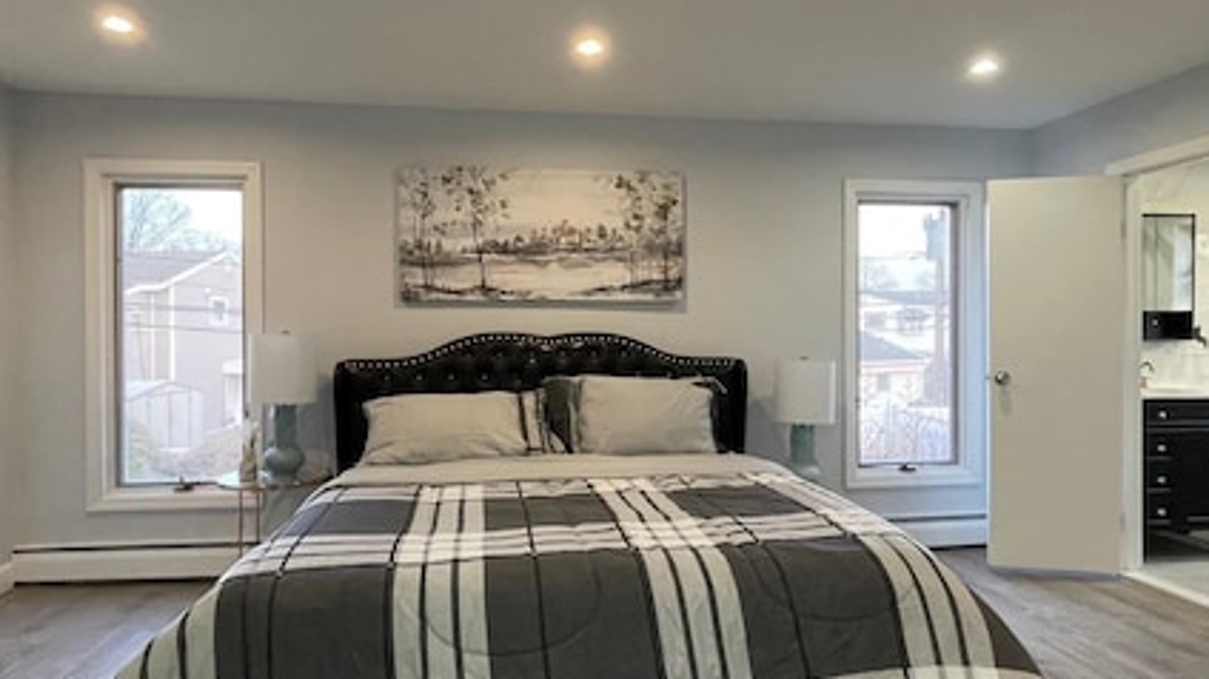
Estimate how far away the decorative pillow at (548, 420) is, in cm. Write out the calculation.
Endpoints: (548, 379), (548, 453)
True span ≈ 33.8 cm
Span in pixels = 453 - 379 = 74 px
Focal length ≈ 820 px
Depth = focal length * true span / span in pixels = 820 * 33.8 / 74 = 374.5 cm
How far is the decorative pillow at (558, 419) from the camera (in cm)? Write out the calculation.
Endpoints: (563, 376), (559, 449)
True span ≈ 34.3 cm
Span in pixels = sqrt((563 - 559)^2 + (449 - 376)^2) = 73 px
Depth = focal length * true span / span in pixels = 820 * 34.3 / 73 = 385.3 cm
